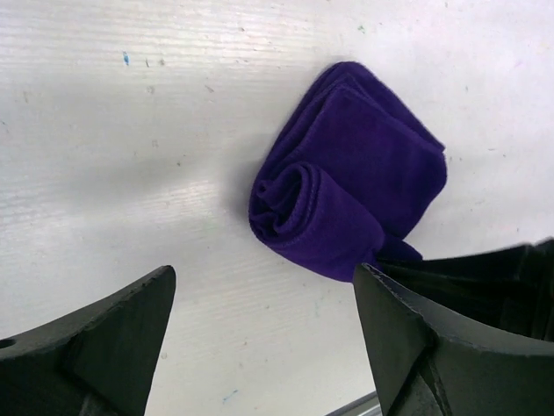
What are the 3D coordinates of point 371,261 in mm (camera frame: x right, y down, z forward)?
(68, 39, 245)

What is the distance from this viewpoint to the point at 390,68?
0.261m

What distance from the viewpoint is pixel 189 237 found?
23.1 centimetres

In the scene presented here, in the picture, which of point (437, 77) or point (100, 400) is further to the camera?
point (437, 77)

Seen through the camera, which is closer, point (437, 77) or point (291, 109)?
point (291, 109)

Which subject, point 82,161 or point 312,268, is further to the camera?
point 312,268

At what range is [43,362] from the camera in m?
0.065

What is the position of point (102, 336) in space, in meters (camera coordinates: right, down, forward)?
(-0.044, 0.033, 0.086)

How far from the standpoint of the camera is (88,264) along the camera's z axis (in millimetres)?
208

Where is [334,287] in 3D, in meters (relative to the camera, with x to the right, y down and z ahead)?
(0.053, 0.072, 0.309)

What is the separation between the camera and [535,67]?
13.27 inches

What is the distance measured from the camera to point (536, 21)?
0.317 meters

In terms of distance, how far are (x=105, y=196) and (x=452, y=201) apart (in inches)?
12.39

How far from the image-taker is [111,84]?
7.27 inches

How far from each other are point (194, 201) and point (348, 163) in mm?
117

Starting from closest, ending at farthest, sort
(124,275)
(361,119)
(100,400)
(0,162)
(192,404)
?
(100,400), (0,162), (124,275), (361,119), (192,404)

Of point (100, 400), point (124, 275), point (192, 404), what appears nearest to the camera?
point (100, 400)

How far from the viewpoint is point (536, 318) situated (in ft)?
0.501

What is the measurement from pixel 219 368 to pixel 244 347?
2.6 cm

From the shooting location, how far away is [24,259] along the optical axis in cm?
19.2

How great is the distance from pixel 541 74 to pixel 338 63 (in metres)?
0.258

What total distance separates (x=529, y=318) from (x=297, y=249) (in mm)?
121

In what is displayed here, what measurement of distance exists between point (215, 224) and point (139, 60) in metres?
0.109
